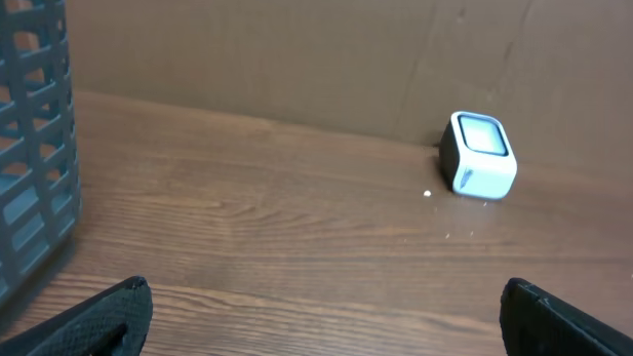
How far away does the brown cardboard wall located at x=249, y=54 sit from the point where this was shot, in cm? The brown cardboard wall located at x=249, y=54 sits about 55.9 cm away.
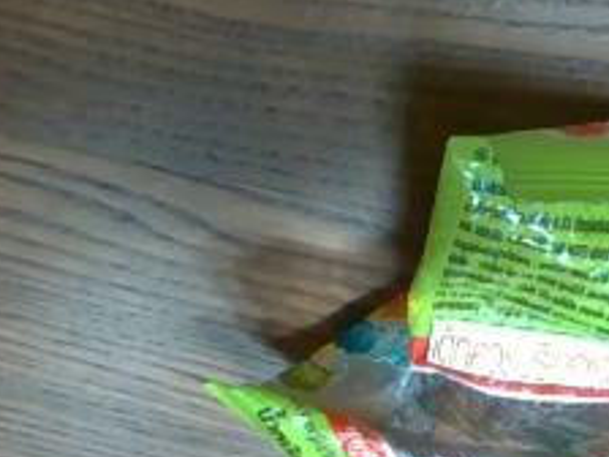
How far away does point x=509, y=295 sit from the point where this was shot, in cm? Point x=509, y=295 sits about 17.2 cm away.
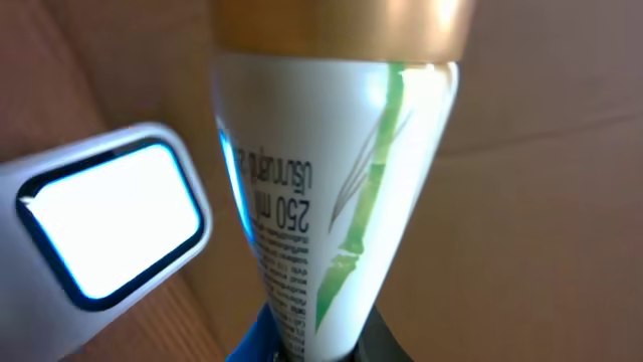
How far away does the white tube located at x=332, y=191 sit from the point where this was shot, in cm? The white tube located at x=332, y=191 sits about 5.3 cm away.
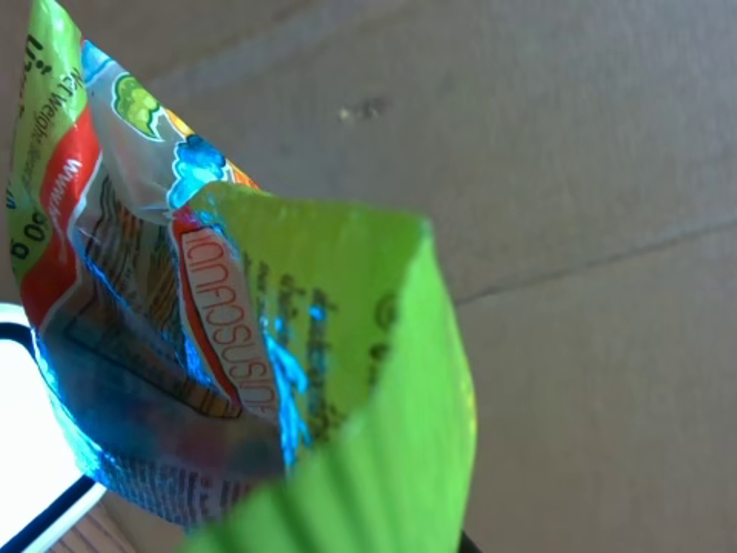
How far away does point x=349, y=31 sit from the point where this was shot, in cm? Point x=349, y=31 sits about 19.5 cm away.
